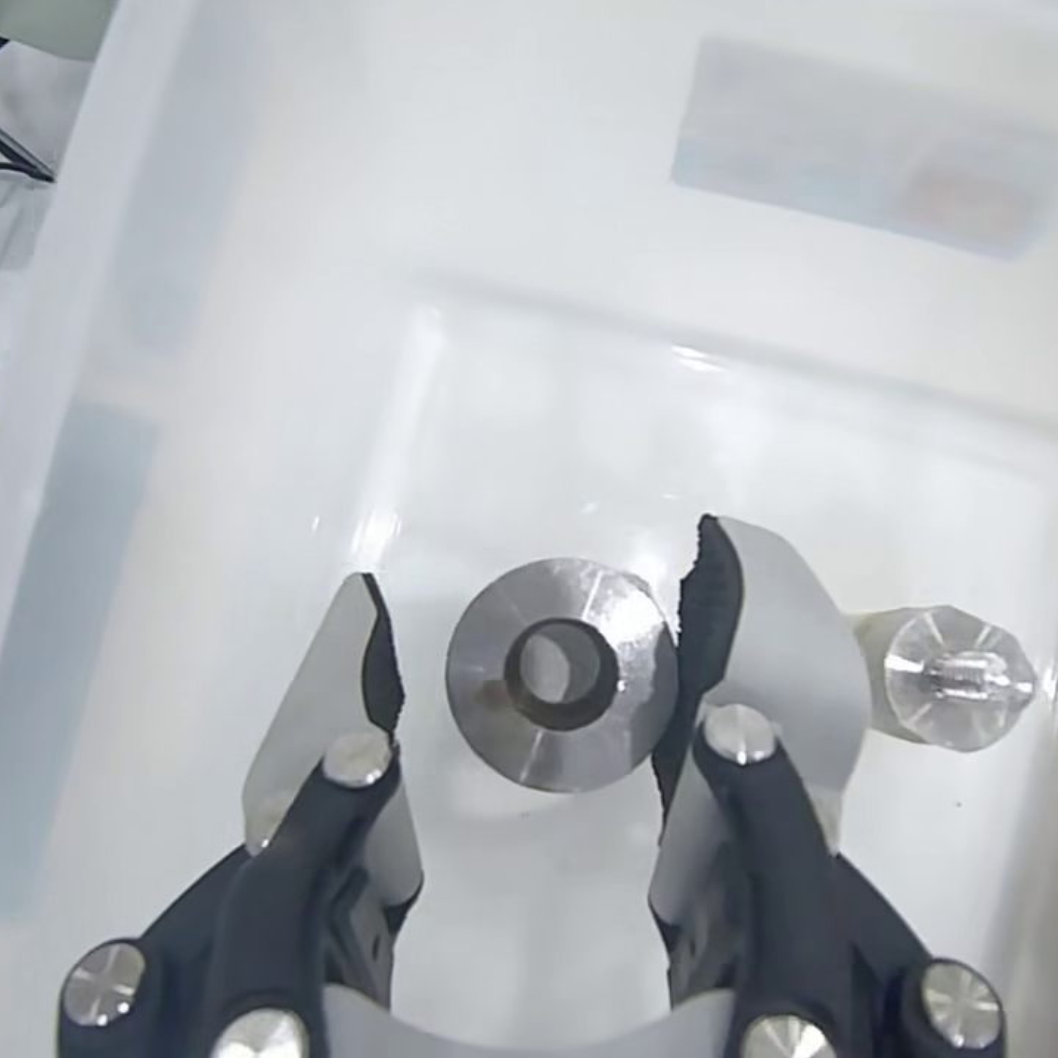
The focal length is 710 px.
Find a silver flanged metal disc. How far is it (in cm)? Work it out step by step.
Position in the image: (559, 660)
Edge pixels: (560, 558), (560, 791)
Size in the image = 791 - 558 = 233 px
Real size ~ 3.8 cm
Distance = focal length * real size / size in the image = 710 * 3.8 / 233 = 11.6 cm
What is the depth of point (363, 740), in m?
0.088
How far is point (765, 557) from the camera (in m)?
0.110
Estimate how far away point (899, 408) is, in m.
0.166
